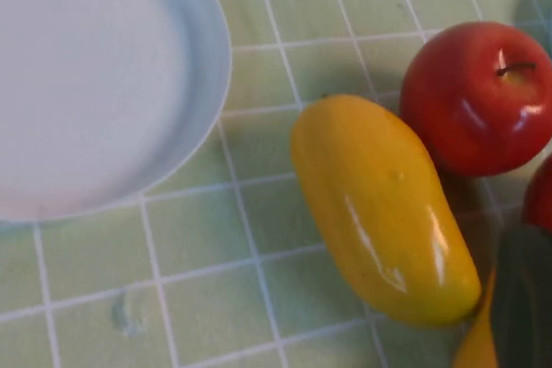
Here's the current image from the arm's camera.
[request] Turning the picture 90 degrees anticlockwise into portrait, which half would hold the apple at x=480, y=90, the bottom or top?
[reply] top
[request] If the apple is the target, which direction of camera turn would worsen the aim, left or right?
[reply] left
